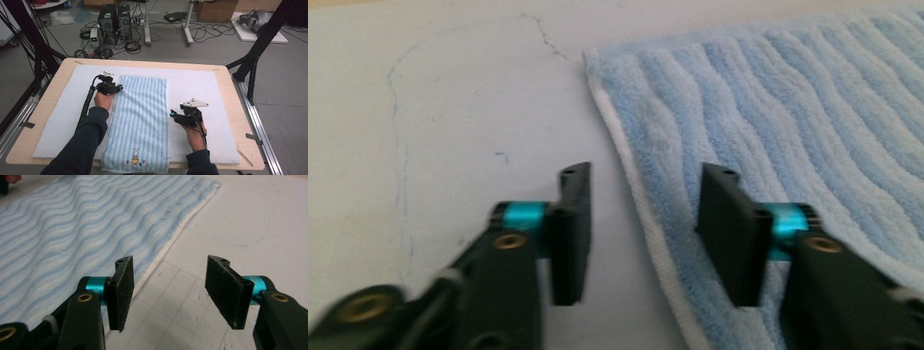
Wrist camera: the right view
Q1. distance from camera to the white hem at (639, 197) (cm)? Just the number.
A1. 12.0

Q2. What's the depth to the spot at pixel (530, 165) (cm)? Just the number.
A2. 12.3

Q3. Let me know the depth of the spot at pixel (571, 124). Report lengths in cm. Just the number.
A3. 13.5

Q4. Compared with the spot at pixel (387, 23), is the spot at pixel (691, 130) closer to the camera? Return a boolean.
A4. true

Q5. Need depth of the spot at pixel (776, 230) from the camera. Report lengths in cm. Just the number.
A5. 7.2

Q6. What's the camera's distance to the spot at pixel (620, 184) (cm)? Just the number.
A6. 12.2

Q7. Please give distance of the spot at pixel (530, 165) from the white hem at (639, 197). Report lengths in cm. Just the number.
A7. 4.4

